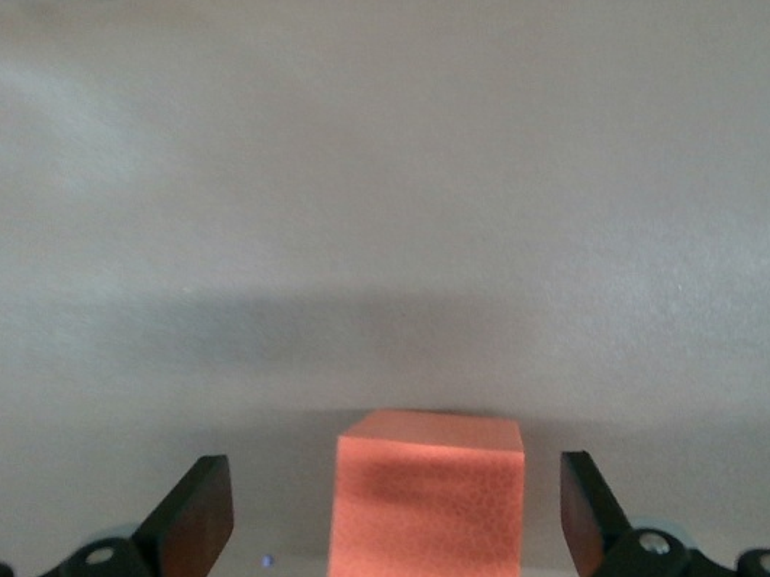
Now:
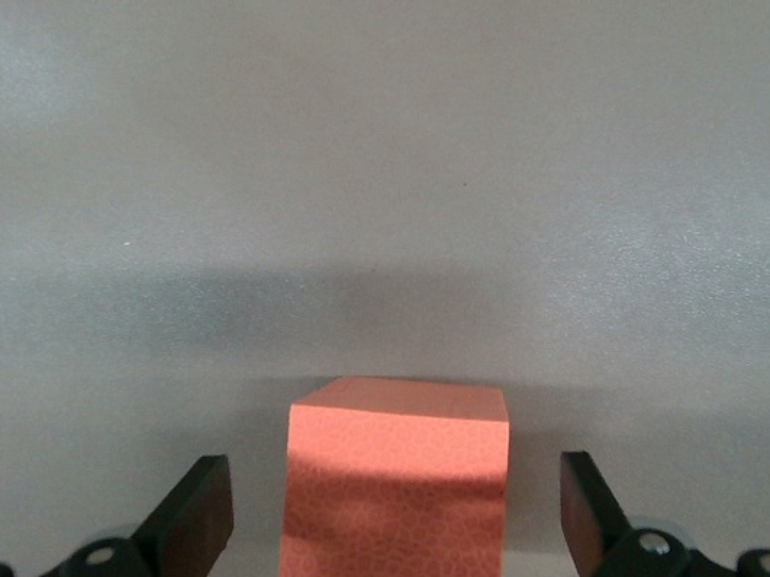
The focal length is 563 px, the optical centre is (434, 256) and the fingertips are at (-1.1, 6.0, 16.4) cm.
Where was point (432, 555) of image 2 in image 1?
[459, 567]
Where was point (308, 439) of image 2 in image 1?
[354, 467]
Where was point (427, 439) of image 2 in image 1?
[455, 467]
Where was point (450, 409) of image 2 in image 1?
[474, 440]
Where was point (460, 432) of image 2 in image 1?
[483, 461]
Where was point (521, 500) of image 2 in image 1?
[536, 522]
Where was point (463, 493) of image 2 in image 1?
[486, 513]
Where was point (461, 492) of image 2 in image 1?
[485, 512]
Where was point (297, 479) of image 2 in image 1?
[344, 501]
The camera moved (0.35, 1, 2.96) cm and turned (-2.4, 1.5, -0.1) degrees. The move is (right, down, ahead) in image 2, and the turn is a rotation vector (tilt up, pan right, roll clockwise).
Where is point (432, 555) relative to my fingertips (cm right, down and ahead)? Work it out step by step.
Same point in image 1: (459, 567)
Lens distortion: small
Corrected for the turn = (459, 567) rotated by (2.4, -1.5, 0.1) degrees = (443, 537)
Parallax in y = 537 - 555 = -18 px
Pixels from centre = 537 - 256 = 281 px
Depth = (focal length * move down - pixels from centre * move ahead) / parallax = (563 * 1 - 281 * 2.96) / (-18) = (563 - 831.76) / (-18) = -268.76 / (-18) = 14.9 cm
Right of the camera = (x - centre x) * depth / focal length = (432 - 434) * 14.9 / 563 = -0.1 cm
Down from the camera = (y - centre y) * depth / focal length = (555 - 256) * 14.9 / 563 = 7.9 cm
From the fingertips = (right, down, depth) - fingertips = (-0.1, 7.9, 14.9) - (-1.1, 6.0, 16.4) = (1.0, 1.9, -1.5) cm
Would the fingertips close on that exact spot? no
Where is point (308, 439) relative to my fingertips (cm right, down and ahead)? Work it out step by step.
Same point in image 1: (354, 467)
Lens distortion: small
Corrected for the turn = (354, 467) rotated by (2.4, -1.5, 0.1) degrees = (340, 441)
Parallax in x = 340 - 308 = 32 px
Pixels from centre = 340 - 434 = -94 px
Depth = (focal length * move right - pixels from centre * move ahead) / parallax = (563 * 0.35 - (-94) * 2.96) / 32 = (197.05 - (-278.24)) / 32 = 475.29 / 32 = 14.9 cm
Right of the camera = (x - centre x) * depth / focal length = (308 - 434) * 14.9 / 563 = -3.3 cm
Down from the camera = (y - centre y) * depth / focal length = (439 - 256) * 14.9 / 563 = 4.8 cm
From the fingertips = (right, down, depth) - fingertips = (-3.3, 4.8, 14.9) - (-1.1, 6.0, 16.4) = (-2.2, -1.2, -1.5) cm
Would the fingertips close on that exact spot? maybe
